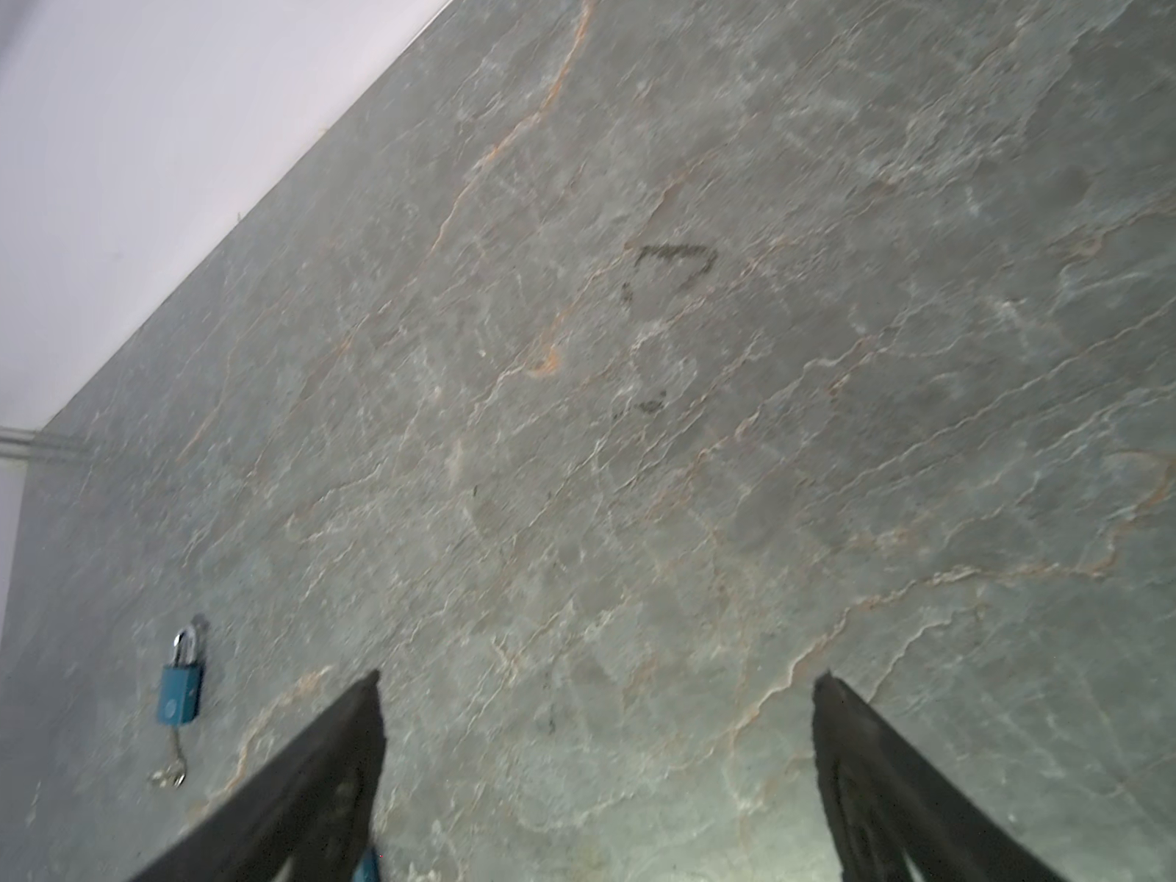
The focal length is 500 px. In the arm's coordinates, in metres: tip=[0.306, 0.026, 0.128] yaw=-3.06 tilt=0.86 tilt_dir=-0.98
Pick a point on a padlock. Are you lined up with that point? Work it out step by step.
Padlock: pixel (179, 690)
Spot straight below the gripper: (740, 633)
Gap right in the picture ~ -0.397 m
Gap up in the picture ~ -0.054 m
Picture right, in the arm's axes = (cos(yaw), sin(yaw)) = (cos(-3.06), sin(-3.06)) = (-0.997, -0.082)
Picture up, in the arm's axes = (-sin(yaw), cos(yaw)) = (0.082, -0.997)
Move = gap right * picture right + gap up * picture up = -0.397 * (-0.997, -0.082) + (-0.054) * (0.082, -0.997) = (0.391, 0.086) m
New position = tip + move = (0.306, 0.026) + (0.391, 0.086) = (0.697, 0.112) m
Distance to move = sqrt(0.391**2 + 0.086**2) = 0.400 m
Lined up (within 0.02 m)? 0.400 >= 0.02, so no
